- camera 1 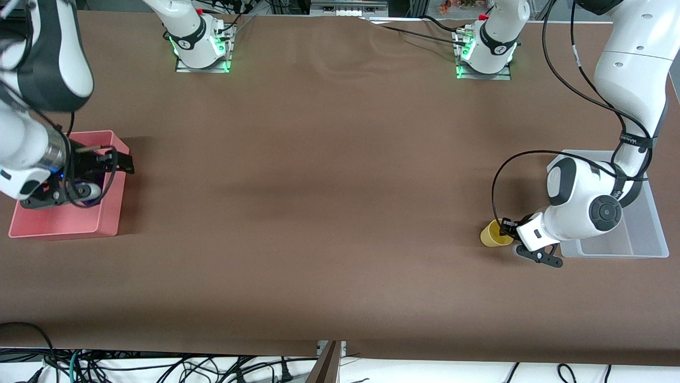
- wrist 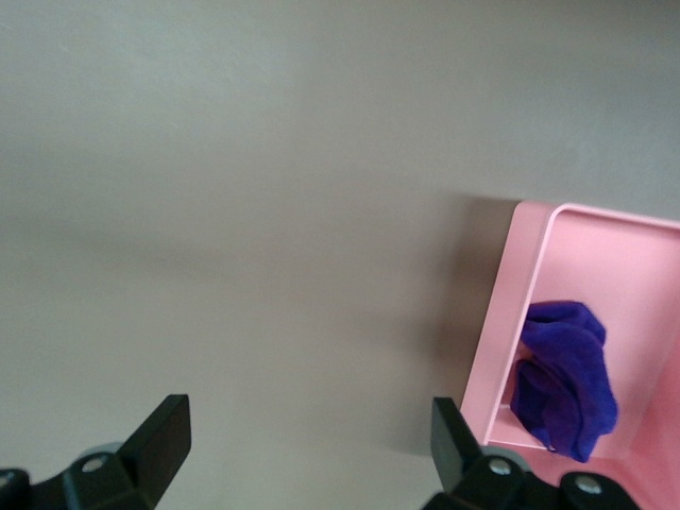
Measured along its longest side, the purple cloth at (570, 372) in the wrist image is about 165 millimeters.
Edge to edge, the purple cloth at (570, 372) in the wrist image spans 99 millimeters.
